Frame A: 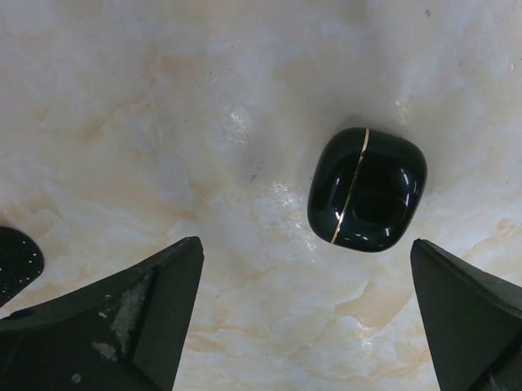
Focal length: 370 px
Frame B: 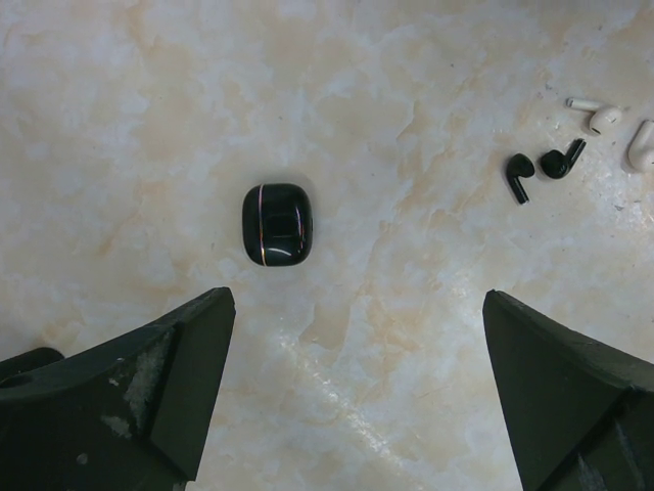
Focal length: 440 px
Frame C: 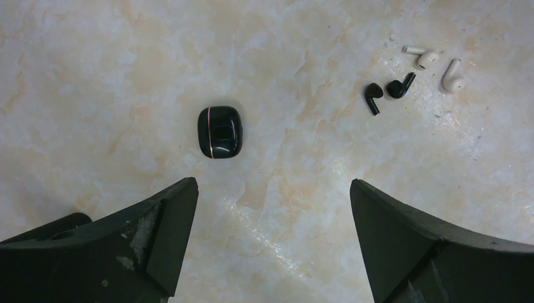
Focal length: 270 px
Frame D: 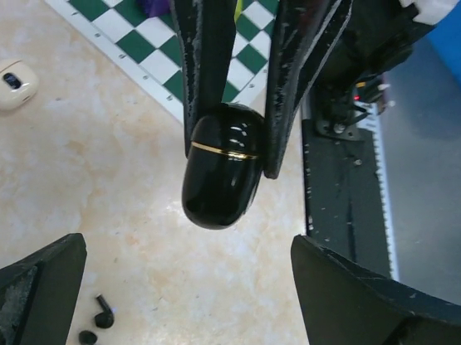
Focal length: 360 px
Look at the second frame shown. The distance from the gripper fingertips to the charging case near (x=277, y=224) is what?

About 14.2 centimeters.

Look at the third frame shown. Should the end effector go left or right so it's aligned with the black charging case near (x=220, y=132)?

Left!

